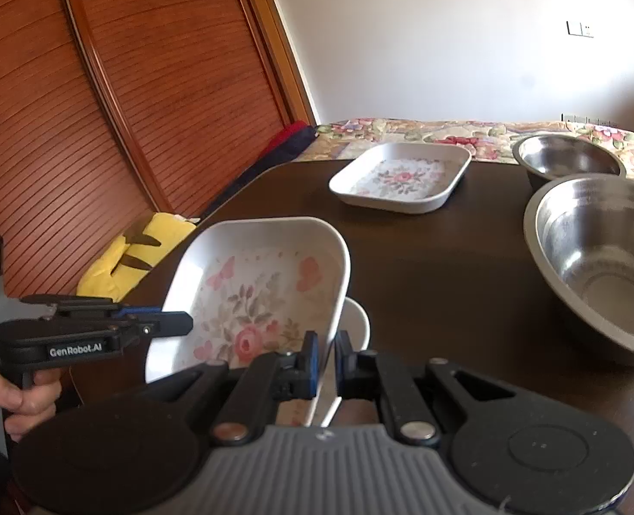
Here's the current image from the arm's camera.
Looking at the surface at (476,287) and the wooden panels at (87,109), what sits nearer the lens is the surface at (476,287).
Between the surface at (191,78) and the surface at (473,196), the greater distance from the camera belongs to the surface at (191,78).
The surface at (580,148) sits 248 millimetres from the camera.
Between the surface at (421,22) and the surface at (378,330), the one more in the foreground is the surface at (378,330).
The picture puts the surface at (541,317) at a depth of 173 millimetres.
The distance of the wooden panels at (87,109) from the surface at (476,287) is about 967 millimetres.
